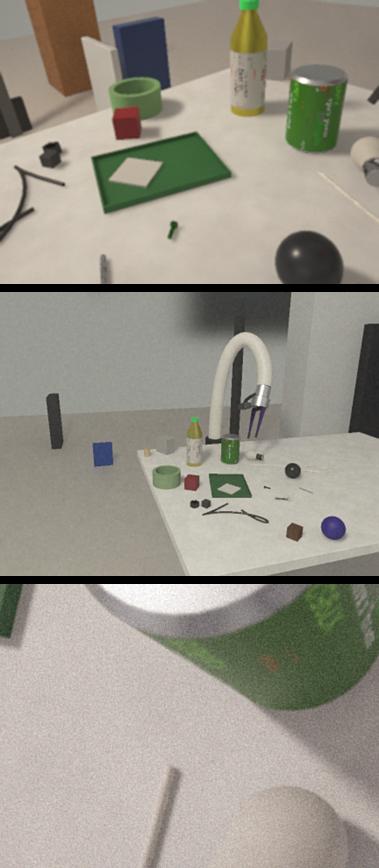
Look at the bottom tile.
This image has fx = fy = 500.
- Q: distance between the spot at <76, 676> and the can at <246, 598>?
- 6.5 inches
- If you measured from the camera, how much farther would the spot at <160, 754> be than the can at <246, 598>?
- 5.0 inches
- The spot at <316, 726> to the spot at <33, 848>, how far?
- 5.9 inches
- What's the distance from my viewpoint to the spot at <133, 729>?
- 9.3 inches
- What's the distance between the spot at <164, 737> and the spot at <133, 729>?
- 0.6 inches
